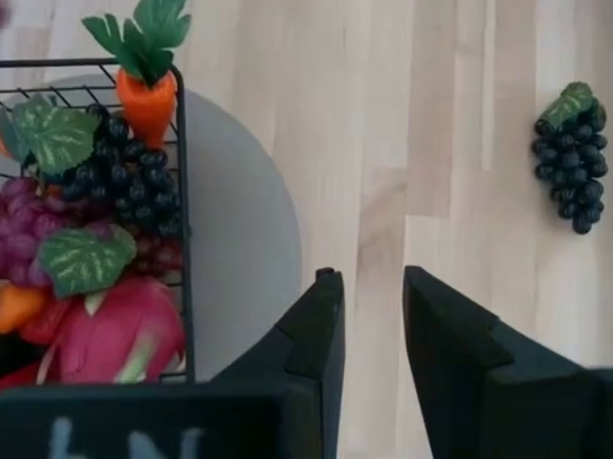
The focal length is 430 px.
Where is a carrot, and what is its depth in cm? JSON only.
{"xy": [147, 99], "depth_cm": 29.9}
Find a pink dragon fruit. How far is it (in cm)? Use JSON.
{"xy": [116, 331], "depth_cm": 31.3}
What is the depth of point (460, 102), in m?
0.464
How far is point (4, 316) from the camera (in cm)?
30.8
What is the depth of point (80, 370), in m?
0.299
